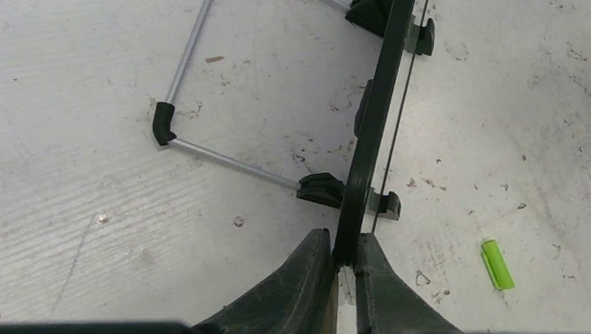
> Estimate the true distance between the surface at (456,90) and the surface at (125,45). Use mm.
about 253 millimetres
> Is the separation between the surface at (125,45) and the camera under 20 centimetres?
no
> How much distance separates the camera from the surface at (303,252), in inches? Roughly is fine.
about 5 inches
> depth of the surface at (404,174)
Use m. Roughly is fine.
about 0.36 metres
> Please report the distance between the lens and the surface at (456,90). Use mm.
about 392 millimetres
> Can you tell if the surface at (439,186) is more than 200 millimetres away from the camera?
yes
